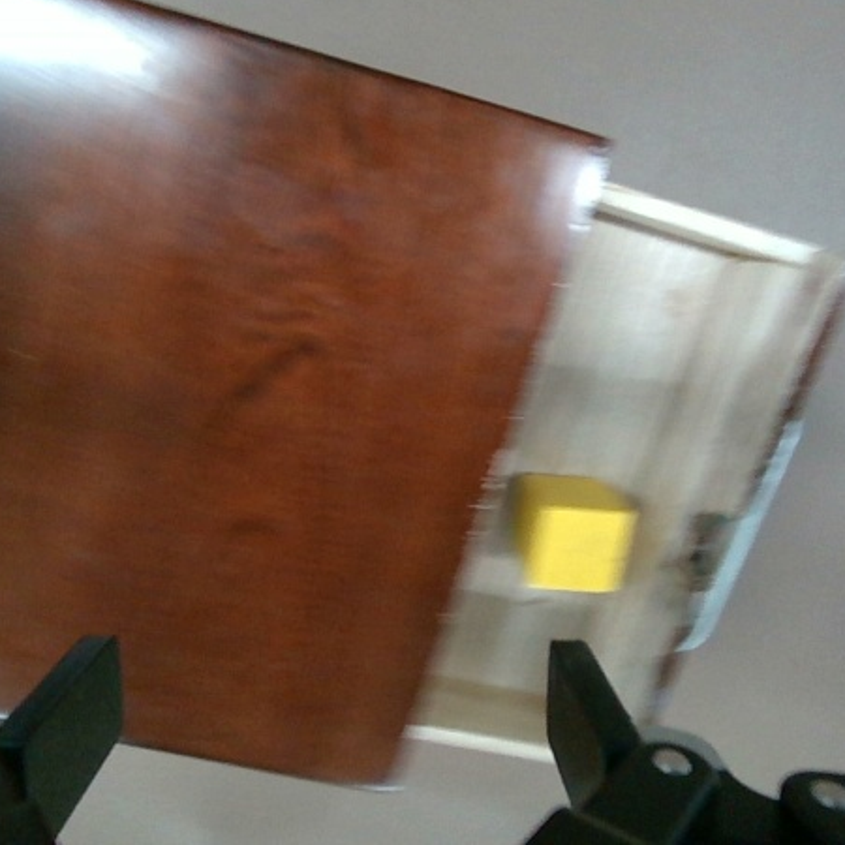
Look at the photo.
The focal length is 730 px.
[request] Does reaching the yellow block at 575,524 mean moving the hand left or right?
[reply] right
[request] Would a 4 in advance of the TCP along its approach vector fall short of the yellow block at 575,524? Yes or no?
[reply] yes
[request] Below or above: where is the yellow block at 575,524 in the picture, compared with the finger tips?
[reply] above
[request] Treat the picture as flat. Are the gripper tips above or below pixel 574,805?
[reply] above
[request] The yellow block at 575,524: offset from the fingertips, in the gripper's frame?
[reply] 4.8 in to the right / 1.1 in down / 9.7 in forward
